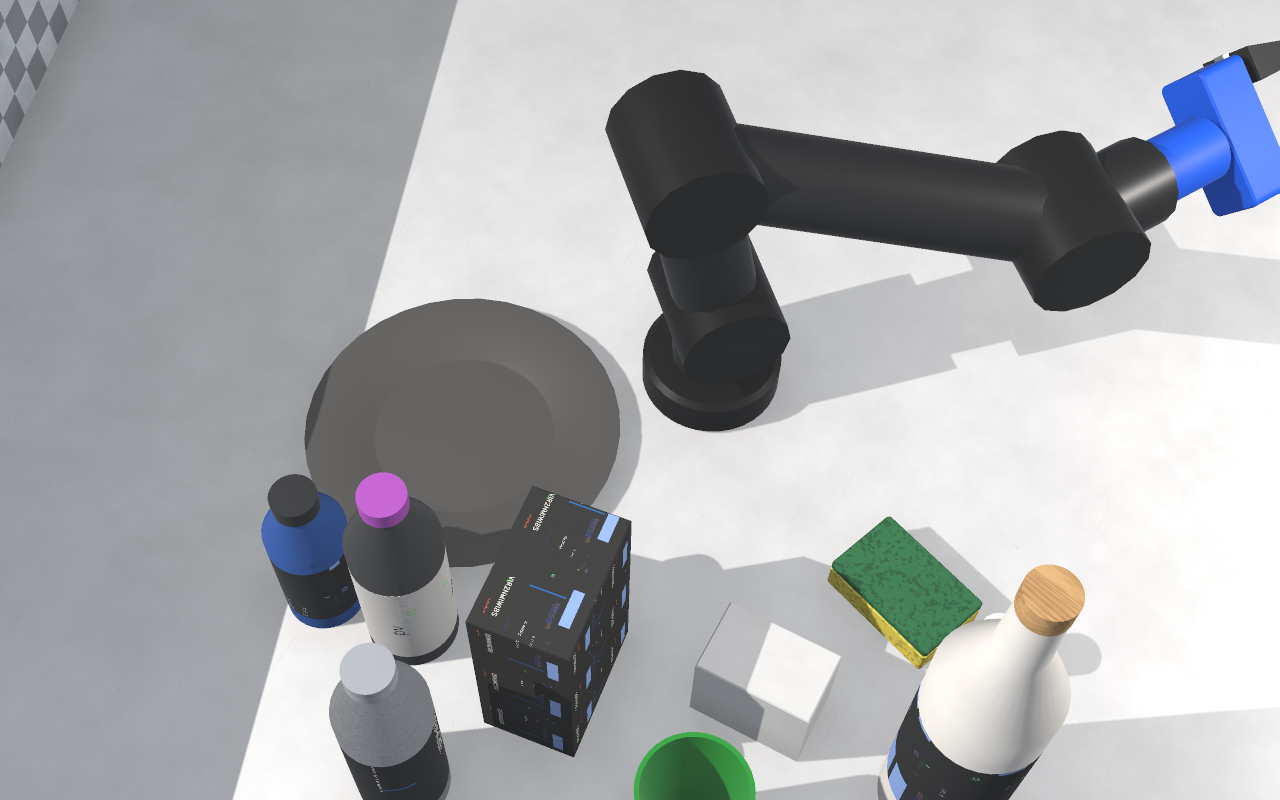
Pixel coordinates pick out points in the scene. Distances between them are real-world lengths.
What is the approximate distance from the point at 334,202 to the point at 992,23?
602 millimetres

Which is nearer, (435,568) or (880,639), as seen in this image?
(435,568)

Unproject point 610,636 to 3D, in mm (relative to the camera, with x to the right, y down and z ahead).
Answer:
(-19, 150, 964)

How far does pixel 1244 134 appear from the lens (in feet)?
3.264

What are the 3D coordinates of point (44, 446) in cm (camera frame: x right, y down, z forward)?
(-43.2, 3.4, 110.0)

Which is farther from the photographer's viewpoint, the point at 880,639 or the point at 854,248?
the point at 854,248

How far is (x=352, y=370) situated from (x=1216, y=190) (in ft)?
2.039

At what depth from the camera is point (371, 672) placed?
816 mm

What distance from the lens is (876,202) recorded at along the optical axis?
919mm

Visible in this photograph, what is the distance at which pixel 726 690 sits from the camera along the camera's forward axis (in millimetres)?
950

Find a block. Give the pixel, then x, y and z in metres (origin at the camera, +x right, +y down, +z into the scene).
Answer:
[763,680], at (0.076, 0.174, 0.939)

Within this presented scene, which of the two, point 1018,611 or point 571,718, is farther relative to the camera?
point 571,718

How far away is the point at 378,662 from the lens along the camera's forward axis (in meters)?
0.819

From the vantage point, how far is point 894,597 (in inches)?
40.11

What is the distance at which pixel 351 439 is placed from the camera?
1.098 metres

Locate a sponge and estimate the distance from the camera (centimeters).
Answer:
(903, 591), 102.1 centimeters

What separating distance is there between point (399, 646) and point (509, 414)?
0.207m

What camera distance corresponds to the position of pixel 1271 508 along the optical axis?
109.4cm

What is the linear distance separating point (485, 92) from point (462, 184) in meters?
0.103
